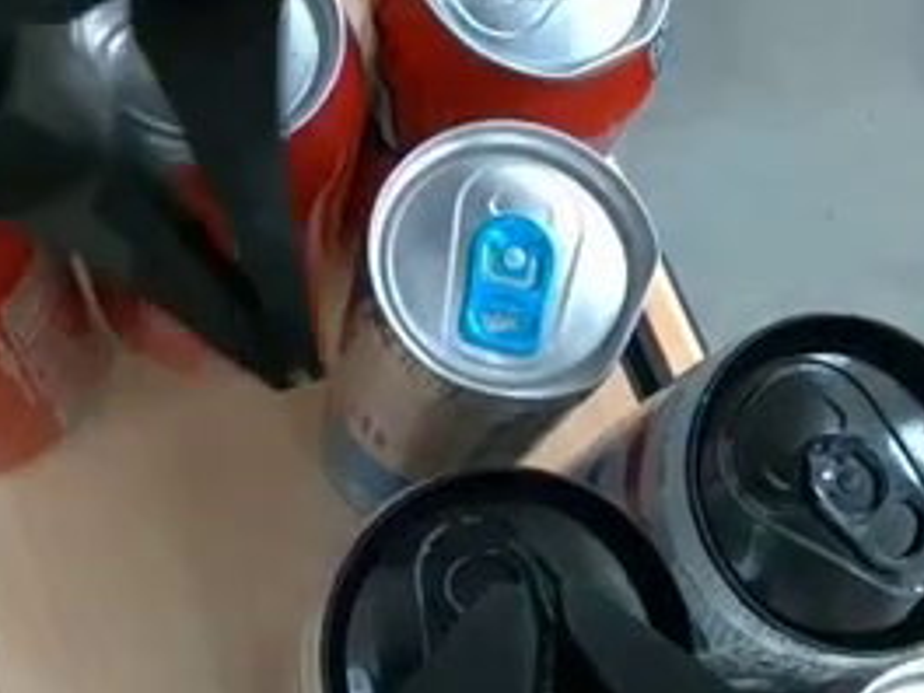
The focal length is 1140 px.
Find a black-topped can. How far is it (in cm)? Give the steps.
Pixel: (803, 470)
Opposite edges: (721, 358), (919, 643)
Size in pixels = sqrt((919 - 721)^2 + (643 - 358)^2) = 347 px
Actual size: about 5.2 cm
Distance = focal length * actual size / size in pixels = 1140 * 5.2 / 347 = 17.1 cm
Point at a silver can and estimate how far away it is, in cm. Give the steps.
Pixel: (509, 264)
Opposite edges: (358, 286), (607, 370)
Size in pixels = sqrt((607 - 358)^2 + (370 - 286)^2) = 263 px
Actual size: about 4.5 cm
Distance = focal length * actual size / size in pixels = 1140 * 4.5 / 263 = 19.5 cm
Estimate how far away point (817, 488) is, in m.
0.17
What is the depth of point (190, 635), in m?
0.30
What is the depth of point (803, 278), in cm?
136.7
